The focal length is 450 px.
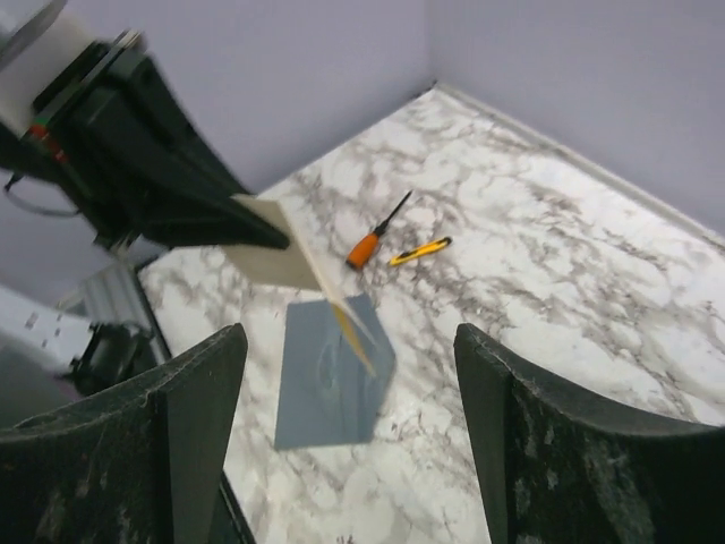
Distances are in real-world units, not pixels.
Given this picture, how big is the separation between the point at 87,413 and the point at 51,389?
782mm

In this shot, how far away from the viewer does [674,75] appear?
1.825ft

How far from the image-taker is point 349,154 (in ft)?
2.879

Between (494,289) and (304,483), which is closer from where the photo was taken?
(304,483)

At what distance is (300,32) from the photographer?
2.504ft

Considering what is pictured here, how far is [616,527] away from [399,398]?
53.6 centimetres

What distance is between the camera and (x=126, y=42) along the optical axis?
21.4 centimetres

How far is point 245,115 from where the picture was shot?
0.796m

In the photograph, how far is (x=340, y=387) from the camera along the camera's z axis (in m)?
0.603

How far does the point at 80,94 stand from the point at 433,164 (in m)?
0.681

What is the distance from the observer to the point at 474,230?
2.324ft

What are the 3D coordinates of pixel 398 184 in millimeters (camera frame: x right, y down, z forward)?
(58, -164, 803)

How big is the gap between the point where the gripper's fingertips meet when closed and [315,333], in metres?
0.520

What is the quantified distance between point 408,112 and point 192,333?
0.601m

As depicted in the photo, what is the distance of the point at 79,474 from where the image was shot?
0.212 feet

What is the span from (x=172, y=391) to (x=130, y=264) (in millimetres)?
849

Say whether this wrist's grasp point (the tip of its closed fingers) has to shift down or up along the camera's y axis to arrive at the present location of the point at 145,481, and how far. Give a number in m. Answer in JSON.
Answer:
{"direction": "down", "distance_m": 0.019}

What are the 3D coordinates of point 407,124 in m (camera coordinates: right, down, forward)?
(0.083, -0.305, 0.897)

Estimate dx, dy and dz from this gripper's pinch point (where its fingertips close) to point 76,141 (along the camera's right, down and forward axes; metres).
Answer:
(-0.124, -0.080, 0.048)

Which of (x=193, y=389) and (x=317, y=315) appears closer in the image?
(x=193, y=389)

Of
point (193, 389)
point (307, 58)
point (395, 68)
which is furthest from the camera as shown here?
point (395, 68)

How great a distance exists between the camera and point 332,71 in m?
0.843

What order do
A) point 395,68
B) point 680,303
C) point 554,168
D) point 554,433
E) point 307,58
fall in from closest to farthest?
point 554,433, point 680,303, point 554,168, point 307,58, point 395,68

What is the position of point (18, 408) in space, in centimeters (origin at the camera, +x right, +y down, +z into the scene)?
(-54.7, 21.0, 69.1)

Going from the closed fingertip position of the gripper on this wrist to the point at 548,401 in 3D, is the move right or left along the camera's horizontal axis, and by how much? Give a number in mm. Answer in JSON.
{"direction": "right", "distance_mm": 39}

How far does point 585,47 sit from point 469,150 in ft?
0.793
